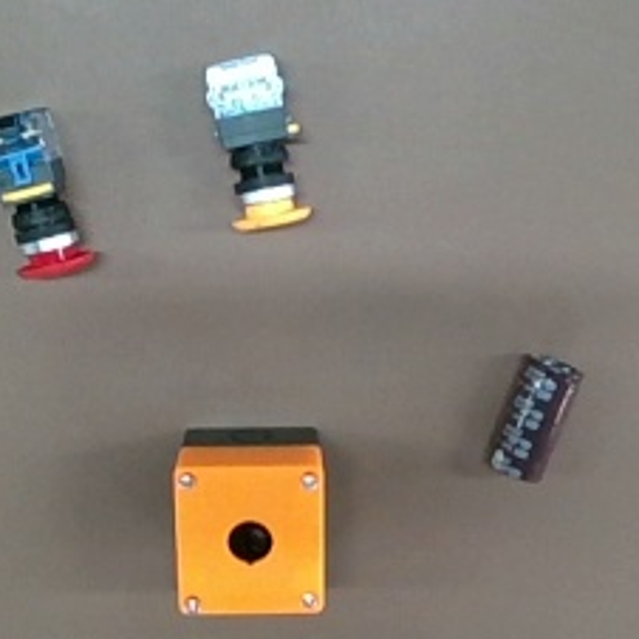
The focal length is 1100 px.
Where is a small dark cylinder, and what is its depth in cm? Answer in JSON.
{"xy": [535, 414], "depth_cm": 56.4}
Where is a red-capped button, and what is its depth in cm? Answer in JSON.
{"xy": [35, 193], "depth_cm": 51.3}
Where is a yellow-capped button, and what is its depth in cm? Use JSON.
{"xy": [255, 139], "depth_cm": 51.9}
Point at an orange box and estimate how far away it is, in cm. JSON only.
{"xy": [247, 524], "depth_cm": 54.4}
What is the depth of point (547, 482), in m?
0.600
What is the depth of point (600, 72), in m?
0.539
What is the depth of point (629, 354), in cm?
58.1
